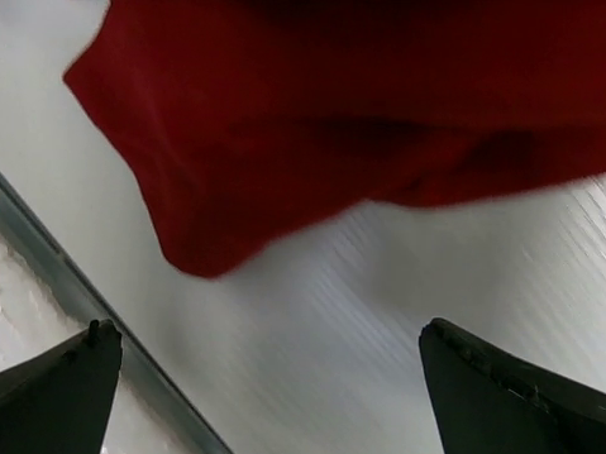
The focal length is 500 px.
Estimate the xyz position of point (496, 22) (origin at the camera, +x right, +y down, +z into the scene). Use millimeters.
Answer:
(42, -45, 113)

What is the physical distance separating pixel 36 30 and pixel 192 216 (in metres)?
0.094

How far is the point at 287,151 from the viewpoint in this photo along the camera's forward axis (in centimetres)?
13.8

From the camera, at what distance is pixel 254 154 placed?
0.140 m

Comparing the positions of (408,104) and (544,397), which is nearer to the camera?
(544,397)

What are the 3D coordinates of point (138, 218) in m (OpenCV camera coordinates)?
(-0.062, -0.003, 0.184)

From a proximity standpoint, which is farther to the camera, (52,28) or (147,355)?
(147,355)

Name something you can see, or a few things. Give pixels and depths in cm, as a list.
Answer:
- metal strip (56, 276): 20.4 cm

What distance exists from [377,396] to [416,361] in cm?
2.1

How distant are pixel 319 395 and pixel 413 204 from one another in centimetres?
8.0

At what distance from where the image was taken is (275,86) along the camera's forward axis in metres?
0.132

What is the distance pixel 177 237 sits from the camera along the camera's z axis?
0.162m

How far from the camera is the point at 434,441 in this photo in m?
0.170

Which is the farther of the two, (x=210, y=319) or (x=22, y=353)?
(x=22, y=353)

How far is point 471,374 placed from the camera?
0.112m

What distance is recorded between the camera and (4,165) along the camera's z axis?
0.198 meters

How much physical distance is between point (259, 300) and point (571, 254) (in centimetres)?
9.8

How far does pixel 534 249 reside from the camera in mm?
144
